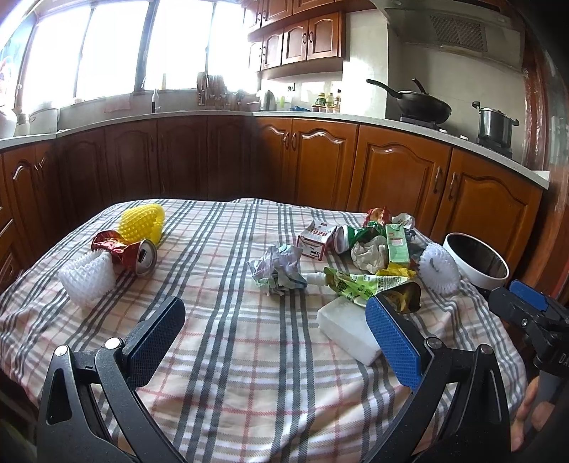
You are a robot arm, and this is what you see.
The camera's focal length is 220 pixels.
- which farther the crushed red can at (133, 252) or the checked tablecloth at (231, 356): crushed red can
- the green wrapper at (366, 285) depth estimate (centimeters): 22.2
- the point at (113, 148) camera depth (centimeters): 98.7
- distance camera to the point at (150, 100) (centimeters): 132.2
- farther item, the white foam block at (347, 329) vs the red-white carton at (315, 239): red-white carton
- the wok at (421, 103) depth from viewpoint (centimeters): 72.4
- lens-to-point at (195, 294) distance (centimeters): 25.5
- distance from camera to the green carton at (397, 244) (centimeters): 29.6
